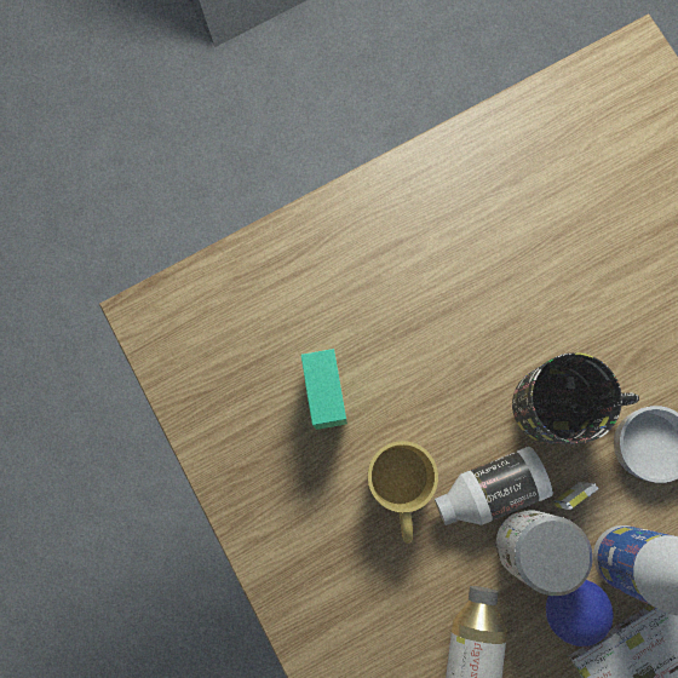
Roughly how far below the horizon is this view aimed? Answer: 81°
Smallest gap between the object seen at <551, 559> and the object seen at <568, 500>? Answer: 1.4 cm
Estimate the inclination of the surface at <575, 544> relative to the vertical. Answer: 90°
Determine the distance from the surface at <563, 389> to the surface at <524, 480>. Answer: 12.7 cm
